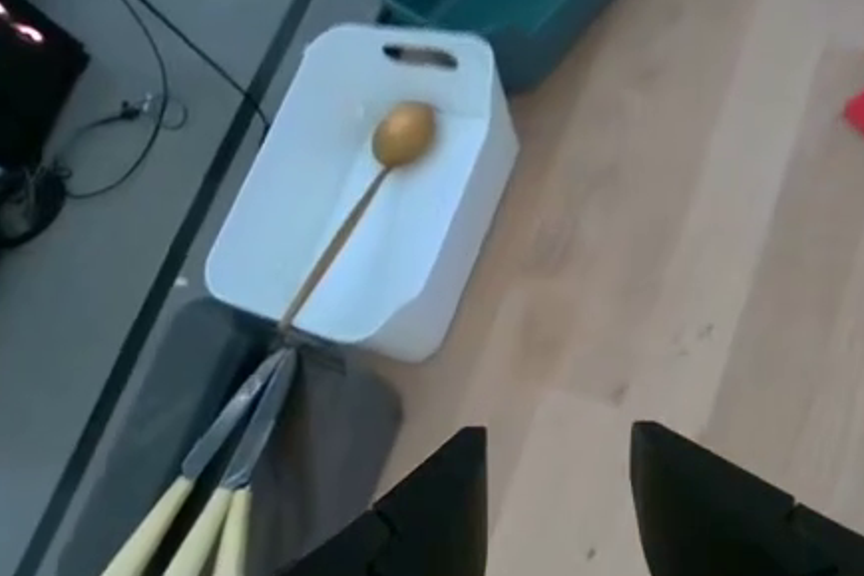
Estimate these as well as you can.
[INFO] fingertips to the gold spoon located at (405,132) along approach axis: 0.37 metres
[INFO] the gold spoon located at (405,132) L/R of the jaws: Left
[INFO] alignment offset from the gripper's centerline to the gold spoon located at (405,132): Left: 0.07 metres; up: 0.03 metres
